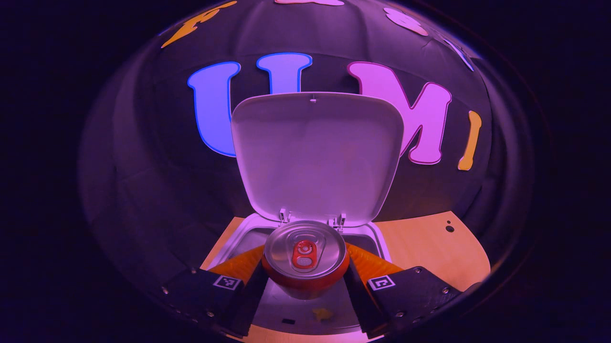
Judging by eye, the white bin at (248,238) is 0.204 metres from the camera.
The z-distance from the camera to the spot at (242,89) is 0.291 metres.
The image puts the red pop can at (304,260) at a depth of 0.092 metres.
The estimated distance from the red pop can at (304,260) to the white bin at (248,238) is 0.147 metres.
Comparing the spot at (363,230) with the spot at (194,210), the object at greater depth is the spot at (194,210).
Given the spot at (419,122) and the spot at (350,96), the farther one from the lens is the spot at (419,122).
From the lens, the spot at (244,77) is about 0.274 metres away.
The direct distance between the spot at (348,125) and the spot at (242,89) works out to 0.300 metres.
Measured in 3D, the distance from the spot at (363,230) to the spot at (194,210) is 0.637 metres.
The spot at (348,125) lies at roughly 0.139 metres from the camera.
